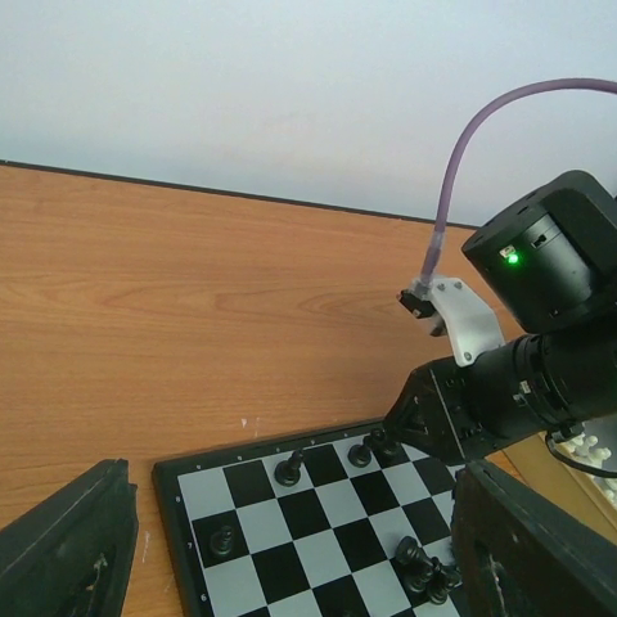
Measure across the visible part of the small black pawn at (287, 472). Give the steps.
True size ≈ 2.4 cm
Edge pixels: (279, 481), (302, 458)
Size in the image = √((302 - 279)² + (481 - 458)²) = 33 px
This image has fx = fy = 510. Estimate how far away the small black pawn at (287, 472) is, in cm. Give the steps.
Distance from the camera = focal length · true size / size in the image = 510 · 2.4 / 33 = 37.1 cm
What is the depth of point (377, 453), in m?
0.413
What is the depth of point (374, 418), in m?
0.441
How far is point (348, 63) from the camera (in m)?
0.605
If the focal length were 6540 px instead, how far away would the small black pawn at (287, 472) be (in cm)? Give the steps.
Distance from the camera = focal length · true size / size in the image = 6540 · 2.4 / 33 = 475.6 cm
